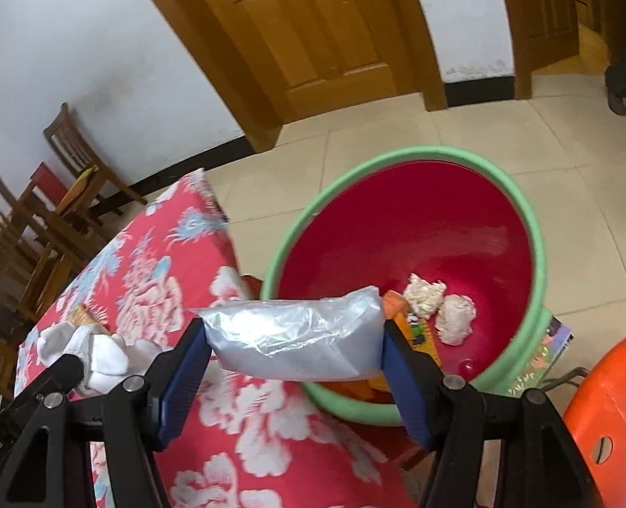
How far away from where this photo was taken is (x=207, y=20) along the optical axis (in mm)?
1010

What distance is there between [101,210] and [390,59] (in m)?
2.256

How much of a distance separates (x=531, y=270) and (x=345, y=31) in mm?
1369

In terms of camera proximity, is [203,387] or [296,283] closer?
[203,387]

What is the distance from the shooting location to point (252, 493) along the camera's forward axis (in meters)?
0.143

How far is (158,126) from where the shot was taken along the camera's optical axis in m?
1.395

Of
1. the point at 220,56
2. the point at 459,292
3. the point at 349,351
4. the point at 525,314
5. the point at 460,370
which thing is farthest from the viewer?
the point at 220,56

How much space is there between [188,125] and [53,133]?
105.2cm

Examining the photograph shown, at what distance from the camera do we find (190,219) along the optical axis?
1.144 ft

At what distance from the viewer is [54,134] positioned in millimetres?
1313

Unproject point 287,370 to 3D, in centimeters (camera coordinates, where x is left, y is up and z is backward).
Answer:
(0.9, -4.4, -10.9)

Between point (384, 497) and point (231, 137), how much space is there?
1.592 m

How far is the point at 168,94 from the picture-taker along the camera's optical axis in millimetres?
1226

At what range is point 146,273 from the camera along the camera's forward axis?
324mm

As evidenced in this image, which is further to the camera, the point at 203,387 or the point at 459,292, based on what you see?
the point at 459,292

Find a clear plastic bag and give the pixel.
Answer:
[298, 332]

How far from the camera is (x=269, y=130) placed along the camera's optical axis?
1.466 meters

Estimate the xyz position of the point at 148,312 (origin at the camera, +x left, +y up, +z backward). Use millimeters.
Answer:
(174, -63, -281)
